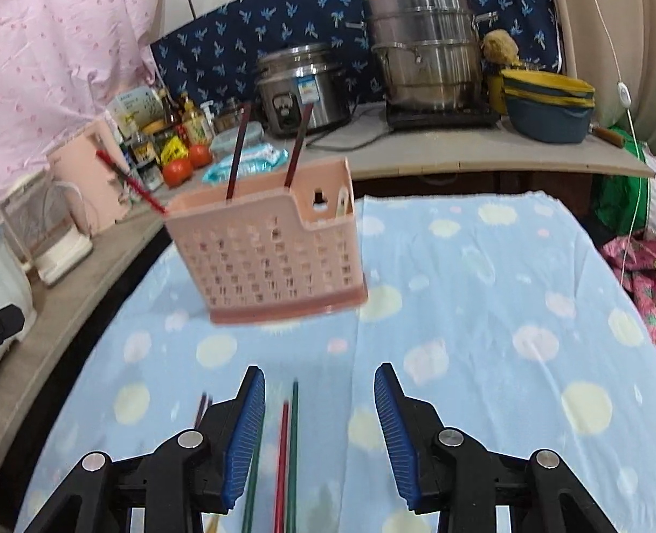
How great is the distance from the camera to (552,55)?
69.4 centimetres

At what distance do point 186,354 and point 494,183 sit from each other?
64.5cm

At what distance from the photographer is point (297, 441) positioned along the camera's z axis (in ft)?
0.80

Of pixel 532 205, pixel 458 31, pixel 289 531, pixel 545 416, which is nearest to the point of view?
pixel 289 531

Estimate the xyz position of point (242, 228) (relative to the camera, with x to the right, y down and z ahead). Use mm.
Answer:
(-77, -35, 295)

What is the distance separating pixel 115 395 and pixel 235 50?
3.768 feet

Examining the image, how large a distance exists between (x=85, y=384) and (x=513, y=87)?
0.93 m

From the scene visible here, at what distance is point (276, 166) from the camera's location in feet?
2.28

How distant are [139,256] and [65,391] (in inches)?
10.93

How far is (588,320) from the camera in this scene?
26.4 cm

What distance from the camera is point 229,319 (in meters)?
0.37

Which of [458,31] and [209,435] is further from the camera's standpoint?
[458,31]

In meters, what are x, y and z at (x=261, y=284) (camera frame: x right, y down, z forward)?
(-0.067, 0.018, 0.335)

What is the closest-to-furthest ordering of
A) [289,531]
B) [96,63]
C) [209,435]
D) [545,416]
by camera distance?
[209,435] < [289,531] < [545,416] < [96,63]

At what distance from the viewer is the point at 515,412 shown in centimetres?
21.8

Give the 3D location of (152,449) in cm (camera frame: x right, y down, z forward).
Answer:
(-16.6, 17.1, 25.0)

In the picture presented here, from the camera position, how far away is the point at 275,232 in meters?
0.30

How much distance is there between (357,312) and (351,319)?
0.035 feet

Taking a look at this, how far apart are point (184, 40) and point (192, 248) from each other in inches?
44.31

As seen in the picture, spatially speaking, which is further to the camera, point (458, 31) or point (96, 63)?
point (96, 63)

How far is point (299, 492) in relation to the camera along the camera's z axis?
206 millimetres

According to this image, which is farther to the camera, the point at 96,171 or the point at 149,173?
the point at 149,173

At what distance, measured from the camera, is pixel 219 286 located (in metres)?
0.34
